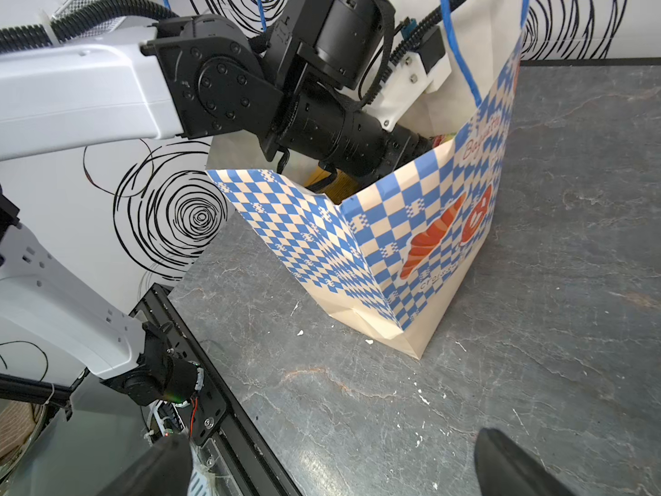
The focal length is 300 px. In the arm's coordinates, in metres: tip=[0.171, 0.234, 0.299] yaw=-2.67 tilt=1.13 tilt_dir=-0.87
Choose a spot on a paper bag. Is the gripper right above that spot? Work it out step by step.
Paper bag: at (379, 254)
Going straight down, the gripper lands at: (452, 479)
Offset right in the image: about 0.006 m, after correcting for the viewing angle (in raw pixels, the point is left of the landing spot)
Offset up in the image: about 0.115 m
Image right, in the arm's axes = (cos(yaw), sin(yaw)) = (cos(-2.67), sin(-2.67)) = (-0.891, -0.454)
Image up, in the arm's axes = (-sin(yaw), cos(yaw)) = (0.454, -0.891)
Move = offset right * image right + offset up * image up = 0.006 * (-0.891, -0.454) + 0.115 * (0.454, -0.891) = (0.047, -0.105) m
New position = tip + move = (0.171, 0.234) + (0.047, -0.105) = (0.218, 0.129) m
Length of the move = sqrt(0.047^2 + (-0.105)^2) = 0.115 m
Lined up (within 0.02 m)? 0.115 >= 0.02, so no
